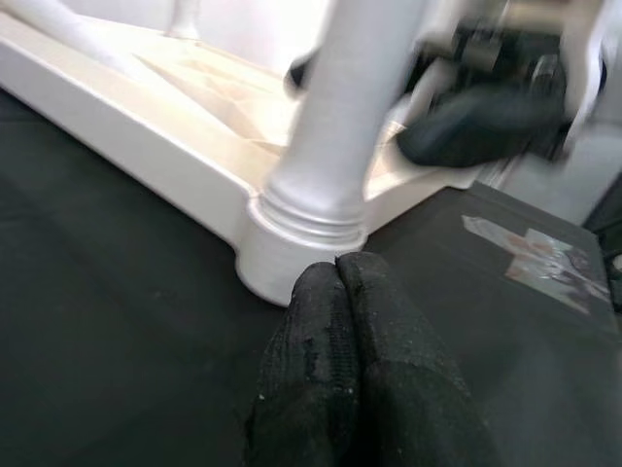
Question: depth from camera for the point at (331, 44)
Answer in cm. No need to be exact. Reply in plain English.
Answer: The camera is separated from the point at (331, 44) by 12 cm.

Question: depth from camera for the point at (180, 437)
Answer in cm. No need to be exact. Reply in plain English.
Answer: The camera is separated from the point at (180, 437) by 11 cm.

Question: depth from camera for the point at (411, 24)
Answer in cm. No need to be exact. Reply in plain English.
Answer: The camera is separated from the point at (411, 24) by 12 cm.

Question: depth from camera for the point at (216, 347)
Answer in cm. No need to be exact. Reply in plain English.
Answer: The camera is separated from the point at (216, 347) by 14 cm.

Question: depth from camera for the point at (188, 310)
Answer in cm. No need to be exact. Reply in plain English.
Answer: The camera is separated from the point at (188, 310) by 15 cm.

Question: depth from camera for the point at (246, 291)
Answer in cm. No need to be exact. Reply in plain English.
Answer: The camera is separated from the point at (246, 291) by 16 cm.

